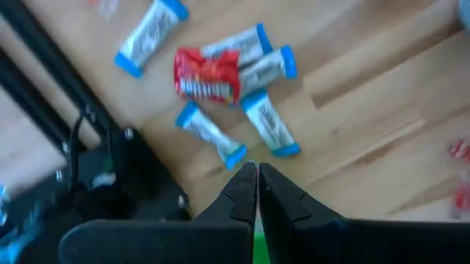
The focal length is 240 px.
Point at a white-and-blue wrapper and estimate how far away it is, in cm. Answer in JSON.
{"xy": [193, 121], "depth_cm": 28.2}
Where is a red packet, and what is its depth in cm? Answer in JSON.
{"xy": [206, 76], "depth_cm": 25.3}
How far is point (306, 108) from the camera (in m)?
0.296
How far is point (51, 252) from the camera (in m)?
0.145
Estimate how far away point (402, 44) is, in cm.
27.5
